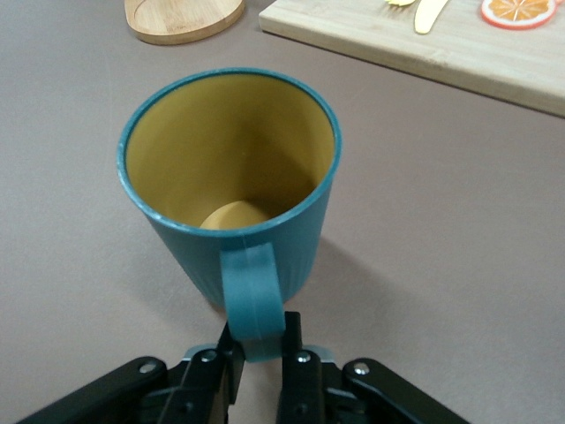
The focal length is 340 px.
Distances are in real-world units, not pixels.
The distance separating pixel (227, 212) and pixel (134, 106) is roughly 18 cm.
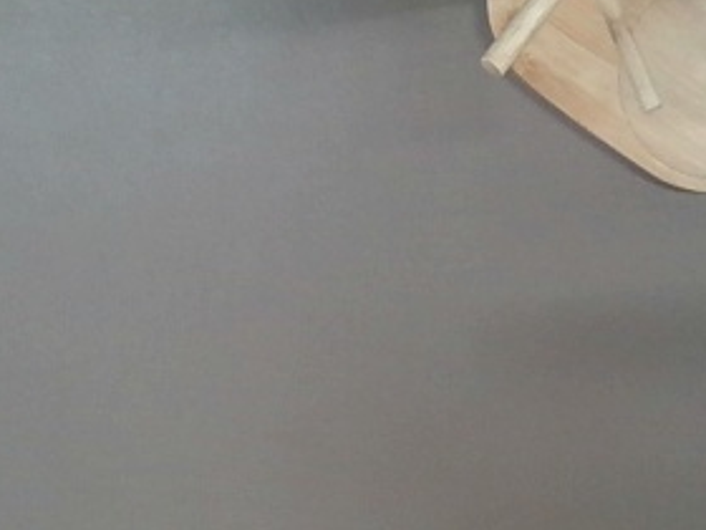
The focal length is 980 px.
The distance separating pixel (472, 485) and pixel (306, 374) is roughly 13 cm.
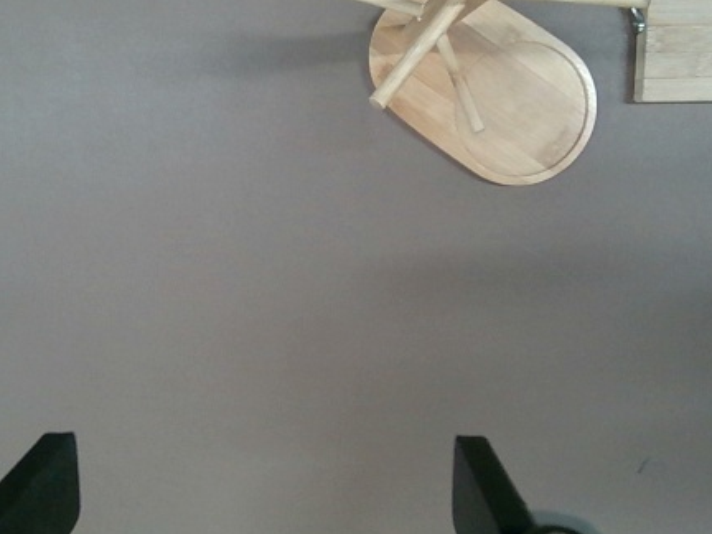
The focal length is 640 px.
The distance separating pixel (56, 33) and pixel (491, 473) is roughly 58 cm.
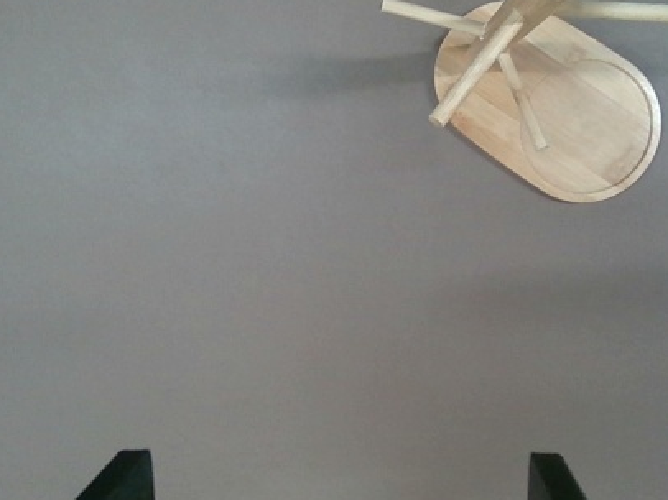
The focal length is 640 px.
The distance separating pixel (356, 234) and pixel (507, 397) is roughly 22 cm.
